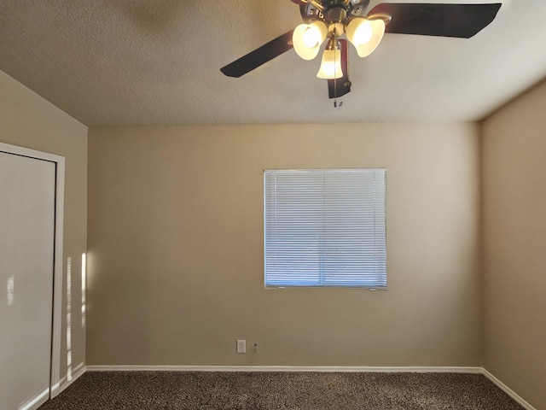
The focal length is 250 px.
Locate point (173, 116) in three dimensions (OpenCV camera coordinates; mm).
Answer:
(-925, -822, 2352)

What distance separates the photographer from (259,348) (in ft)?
8.11

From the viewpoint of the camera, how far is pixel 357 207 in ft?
8.21

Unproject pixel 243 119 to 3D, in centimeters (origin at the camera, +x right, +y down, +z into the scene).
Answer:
(-28, -82, 241)

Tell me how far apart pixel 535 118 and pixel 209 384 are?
3.41m

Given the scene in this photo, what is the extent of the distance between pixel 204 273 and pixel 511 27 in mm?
2765

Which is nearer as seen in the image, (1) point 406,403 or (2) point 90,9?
(2) point 90,9

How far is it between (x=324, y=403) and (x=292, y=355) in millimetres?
499

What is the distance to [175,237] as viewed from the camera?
2533 millimetres

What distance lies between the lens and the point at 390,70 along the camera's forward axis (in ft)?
5.45

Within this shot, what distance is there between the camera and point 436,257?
2.45m

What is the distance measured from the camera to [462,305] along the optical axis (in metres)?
2.43

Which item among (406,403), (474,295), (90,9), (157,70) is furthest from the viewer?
(474,295)

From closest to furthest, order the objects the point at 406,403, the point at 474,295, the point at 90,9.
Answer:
the point at 90,9 → the point at 406,403 → the point at 474,295

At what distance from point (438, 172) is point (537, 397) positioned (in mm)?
1883

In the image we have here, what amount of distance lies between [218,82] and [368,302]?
234cm

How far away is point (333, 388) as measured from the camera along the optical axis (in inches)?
86.7

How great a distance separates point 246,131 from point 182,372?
2435 mm

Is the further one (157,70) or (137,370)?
(137,370)

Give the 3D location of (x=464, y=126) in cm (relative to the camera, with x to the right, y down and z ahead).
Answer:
(187, -76, 247)

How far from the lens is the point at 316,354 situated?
246 cm

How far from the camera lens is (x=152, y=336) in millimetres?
2498

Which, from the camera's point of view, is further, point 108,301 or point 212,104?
point 108,301
